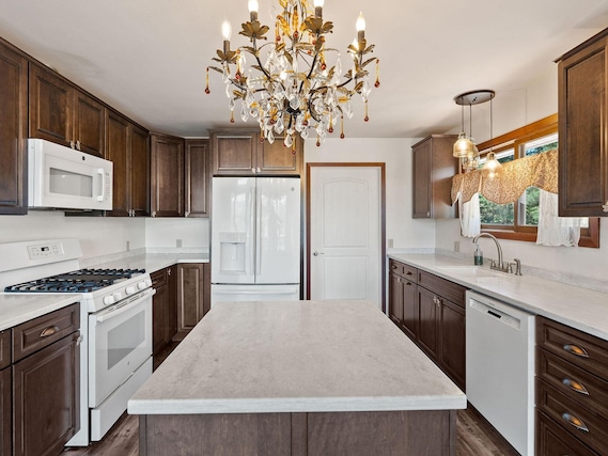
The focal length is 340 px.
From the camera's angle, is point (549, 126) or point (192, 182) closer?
point (549, 126)

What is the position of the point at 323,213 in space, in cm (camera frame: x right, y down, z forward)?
(24, -19, 422)

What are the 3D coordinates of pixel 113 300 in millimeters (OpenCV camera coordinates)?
(-1241, 474, 2165)

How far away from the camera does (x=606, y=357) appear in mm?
1355

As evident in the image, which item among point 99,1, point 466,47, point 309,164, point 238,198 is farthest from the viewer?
point 309,164

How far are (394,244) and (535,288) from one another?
215 centimetres

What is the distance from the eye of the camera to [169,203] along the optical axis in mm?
3752

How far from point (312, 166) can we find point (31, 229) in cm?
285

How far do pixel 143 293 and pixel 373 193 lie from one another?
285 centimetres

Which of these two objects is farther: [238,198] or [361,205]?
[361,205]

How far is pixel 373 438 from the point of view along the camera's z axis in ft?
3.02

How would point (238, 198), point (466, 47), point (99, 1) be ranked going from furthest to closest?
point (238, 198)
point (466, 47)
point (99, 1)

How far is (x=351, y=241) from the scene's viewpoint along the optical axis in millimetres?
4226

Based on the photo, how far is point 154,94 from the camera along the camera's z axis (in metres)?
2.78

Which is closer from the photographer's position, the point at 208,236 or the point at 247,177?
the point at 247,177

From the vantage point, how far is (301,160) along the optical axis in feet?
11.8

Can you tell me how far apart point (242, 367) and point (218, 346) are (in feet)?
0.68

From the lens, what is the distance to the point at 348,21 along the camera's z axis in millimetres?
1808

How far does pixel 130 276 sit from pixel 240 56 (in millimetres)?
1931

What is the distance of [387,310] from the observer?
165 inches

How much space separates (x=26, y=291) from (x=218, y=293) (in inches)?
67.8

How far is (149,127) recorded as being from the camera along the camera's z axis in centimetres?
382

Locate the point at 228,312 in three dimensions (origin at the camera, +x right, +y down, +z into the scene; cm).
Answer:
(-38, 42, 167)
